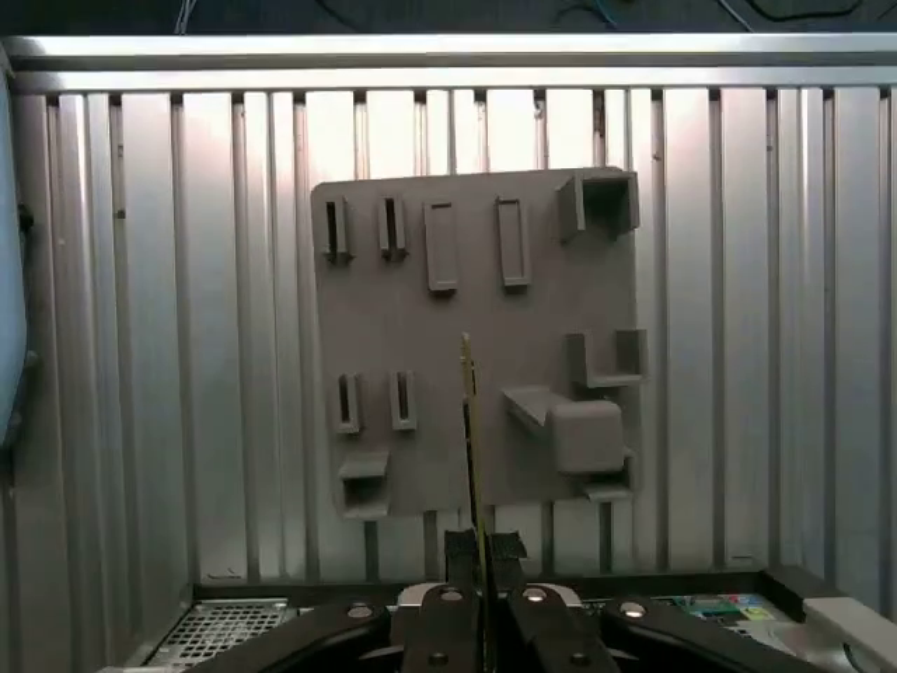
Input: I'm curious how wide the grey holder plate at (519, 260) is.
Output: Around 19.9 cm
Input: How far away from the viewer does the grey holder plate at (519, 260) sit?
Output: Around 35.4 cm
